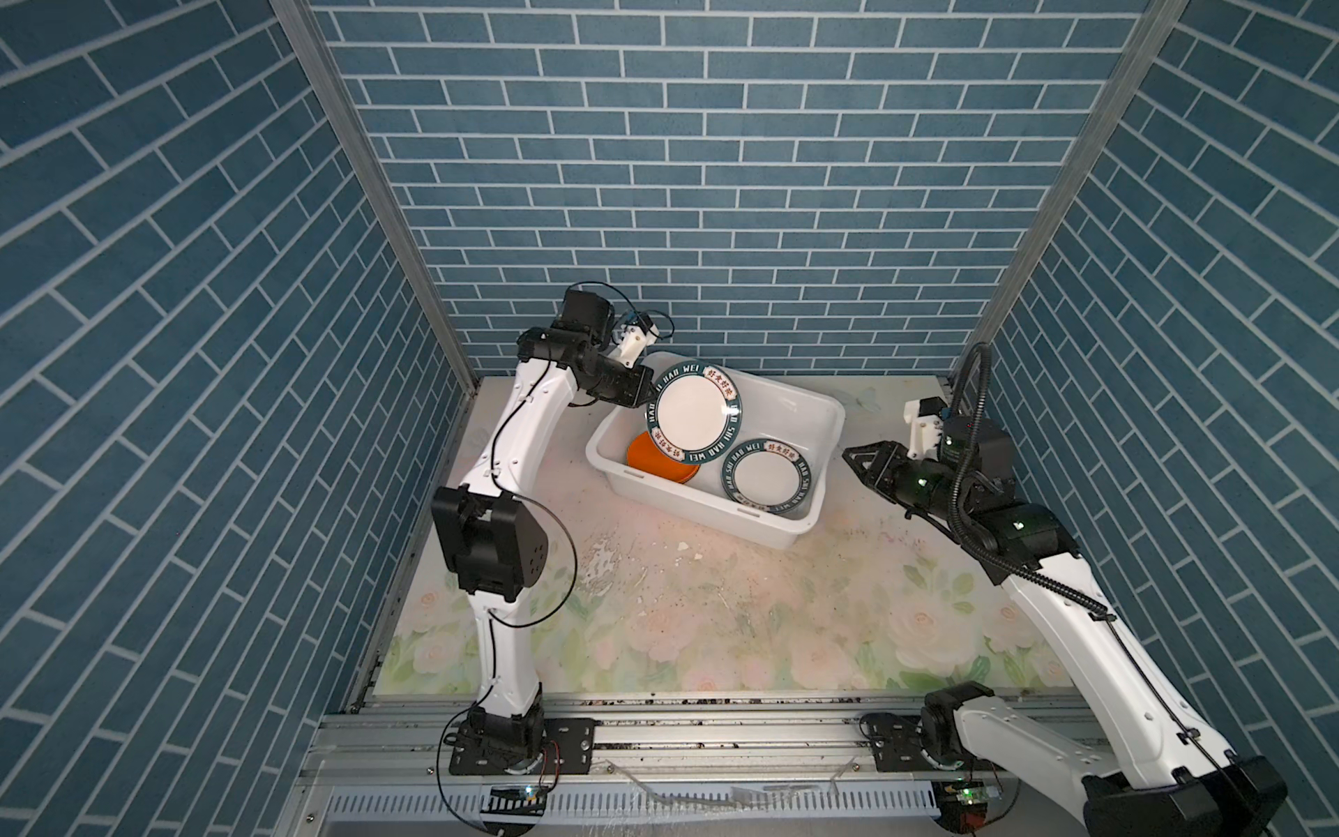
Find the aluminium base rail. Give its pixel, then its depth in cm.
(644, 741), 76.5 cm
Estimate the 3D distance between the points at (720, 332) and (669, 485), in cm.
43.2
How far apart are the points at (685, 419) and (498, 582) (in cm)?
64.8
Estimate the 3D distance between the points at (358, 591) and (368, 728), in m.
0.209
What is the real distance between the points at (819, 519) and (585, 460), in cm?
41.6
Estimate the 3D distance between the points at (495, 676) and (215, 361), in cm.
49.6
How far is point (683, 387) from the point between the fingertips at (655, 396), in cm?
5.1
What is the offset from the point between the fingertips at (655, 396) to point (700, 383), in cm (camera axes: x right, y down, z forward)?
7.6, -2.5, 3.5
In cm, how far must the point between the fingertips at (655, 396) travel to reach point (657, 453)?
9.6
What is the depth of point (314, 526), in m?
0.757
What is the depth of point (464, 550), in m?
0.536
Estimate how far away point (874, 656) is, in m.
0.837
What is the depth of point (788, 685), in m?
0.811
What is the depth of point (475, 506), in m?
0.549
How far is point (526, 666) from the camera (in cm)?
64.7
